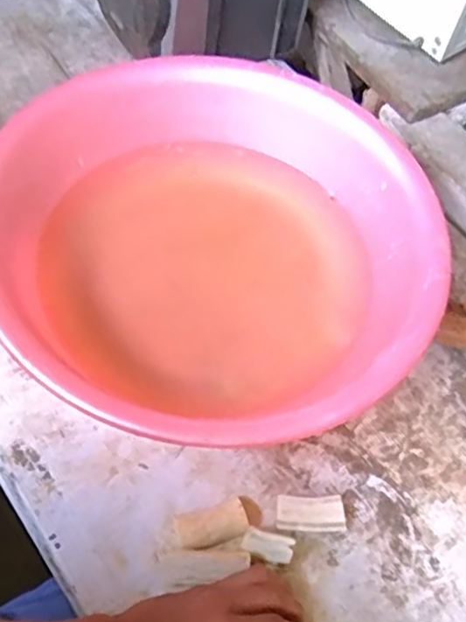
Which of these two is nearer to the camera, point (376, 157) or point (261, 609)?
point (261, 609)

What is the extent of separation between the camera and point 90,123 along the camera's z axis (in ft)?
2.205

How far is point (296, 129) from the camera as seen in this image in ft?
2.301

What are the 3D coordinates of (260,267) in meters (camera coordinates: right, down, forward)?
(0.028, -0.044, 0.673)

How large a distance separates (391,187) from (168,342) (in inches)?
10.39

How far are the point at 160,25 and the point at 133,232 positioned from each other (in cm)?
25.7

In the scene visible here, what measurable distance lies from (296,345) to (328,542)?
182 mm

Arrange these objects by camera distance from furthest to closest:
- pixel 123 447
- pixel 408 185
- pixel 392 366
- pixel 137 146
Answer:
pixel 137 146, pixel 408 185, pixel 123 447, pixel 392 366

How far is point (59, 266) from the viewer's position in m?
0.646

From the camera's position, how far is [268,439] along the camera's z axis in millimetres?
478

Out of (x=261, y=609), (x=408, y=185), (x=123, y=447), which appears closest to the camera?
(x=261, y=609)

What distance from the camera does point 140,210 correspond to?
0.691 meters

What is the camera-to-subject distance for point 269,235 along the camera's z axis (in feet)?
2.257

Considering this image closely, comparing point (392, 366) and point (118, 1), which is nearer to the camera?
point (392, 366)

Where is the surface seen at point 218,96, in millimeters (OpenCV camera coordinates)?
(-16, -223, 699)

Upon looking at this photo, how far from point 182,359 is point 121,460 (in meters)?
0.113

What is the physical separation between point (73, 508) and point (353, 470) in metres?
0.251

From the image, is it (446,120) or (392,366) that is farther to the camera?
(446,120)

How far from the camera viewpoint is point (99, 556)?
0.518 metres

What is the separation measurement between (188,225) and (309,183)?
0.453 feet

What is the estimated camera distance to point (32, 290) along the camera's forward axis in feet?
1.930

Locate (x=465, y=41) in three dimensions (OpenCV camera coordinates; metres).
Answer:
(0.295, -0.341, 0.866)

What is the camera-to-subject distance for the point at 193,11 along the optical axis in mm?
755
